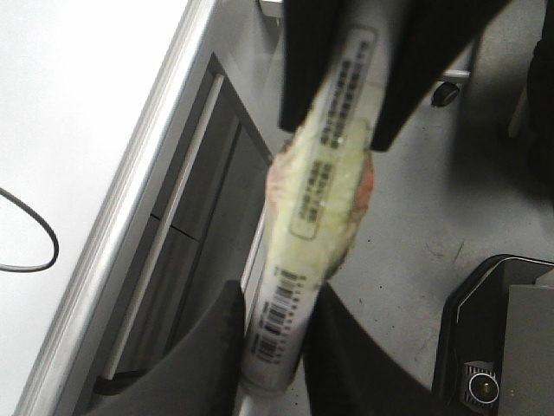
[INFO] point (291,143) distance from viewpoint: 98 mm
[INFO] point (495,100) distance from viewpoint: 1084 mm
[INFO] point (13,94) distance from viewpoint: 233 mm
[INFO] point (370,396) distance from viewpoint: 72 mm
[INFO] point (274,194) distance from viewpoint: 102 mm
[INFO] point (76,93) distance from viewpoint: 255 mm
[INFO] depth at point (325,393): 94 mm
